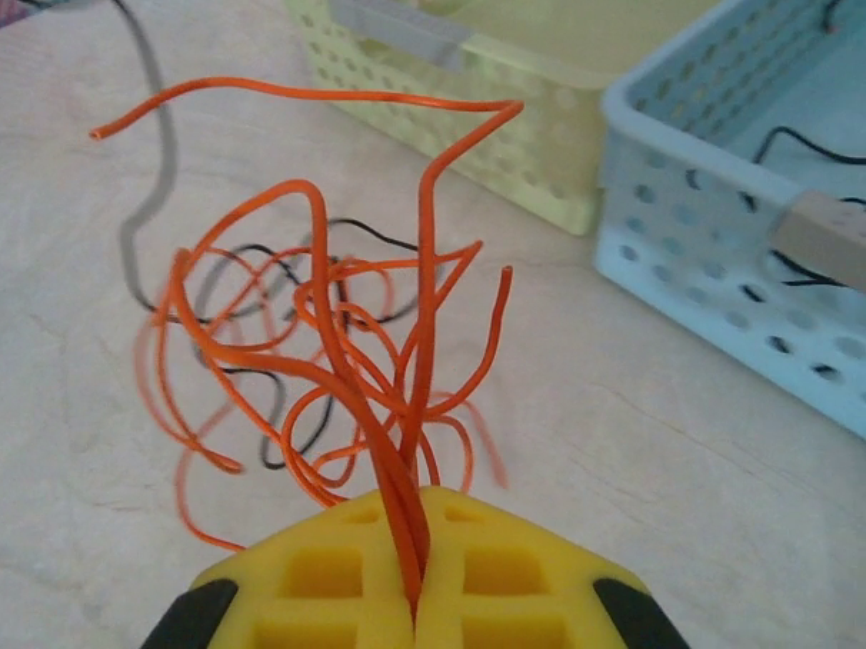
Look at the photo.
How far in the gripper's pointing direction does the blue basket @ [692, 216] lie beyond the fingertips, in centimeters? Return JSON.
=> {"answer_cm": 10.2}
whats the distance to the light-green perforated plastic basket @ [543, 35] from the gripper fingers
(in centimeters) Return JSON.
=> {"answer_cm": 34.6}
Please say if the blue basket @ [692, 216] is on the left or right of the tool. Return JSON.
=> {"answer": "right"}
